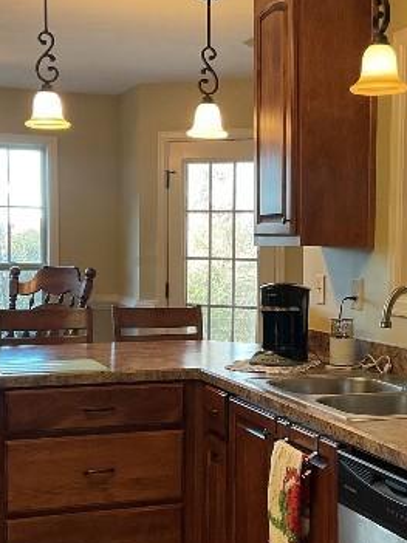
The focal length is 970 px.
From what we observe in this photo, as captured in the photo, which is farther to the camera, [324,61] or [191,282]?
[191,282]

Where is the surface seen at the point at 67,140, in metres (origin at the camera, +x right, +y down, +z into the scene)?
(-0.97, -0.94, 7.03)

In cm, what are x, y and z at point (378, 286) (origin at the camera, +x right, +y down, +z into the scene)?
(64, 6, 350)

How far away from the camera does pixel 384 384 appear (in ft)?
10.4

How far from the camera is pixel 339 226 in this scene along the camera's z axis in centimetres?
351

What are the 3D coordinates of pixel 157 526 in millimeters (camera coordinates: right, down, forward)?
(-164, 902, 3383)

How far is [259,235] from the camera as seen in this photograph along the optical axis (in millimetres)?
3821

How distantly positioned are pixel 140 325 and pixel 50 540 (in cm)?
124

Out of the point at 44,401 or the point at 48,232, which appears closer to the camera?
the point at 44,401

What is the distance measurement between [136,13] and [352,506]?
9.89 ft

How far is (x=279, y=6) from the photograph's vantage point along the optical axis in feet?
11.7

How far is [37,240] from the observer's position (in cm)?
708

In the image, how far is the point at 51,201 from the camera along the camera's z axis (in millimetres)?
7029

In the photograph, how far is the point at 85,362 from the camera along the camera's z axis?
11.5 ft

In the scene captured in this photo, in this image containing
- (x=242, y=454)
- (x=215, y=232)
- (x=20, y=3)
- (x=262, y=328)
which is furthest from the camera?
(x=215, y=232)

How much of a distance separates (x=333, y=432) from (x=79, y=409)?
116cm

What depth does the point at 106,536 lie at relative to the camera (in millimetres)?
3320

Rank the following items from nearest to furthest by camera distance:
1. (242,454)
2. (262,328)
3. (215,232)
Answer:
1. (242,454)
2. (262,328)
3. (215,232)

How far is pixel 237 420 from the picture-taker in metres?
3.07

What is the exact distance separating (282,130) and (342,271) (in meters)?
0.61

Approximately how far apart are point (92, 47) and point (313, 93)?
2297 millimetres

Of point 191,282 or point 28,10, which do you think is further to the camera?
point 191,282

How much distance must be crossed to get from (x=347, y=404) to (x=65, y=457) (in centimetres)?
98
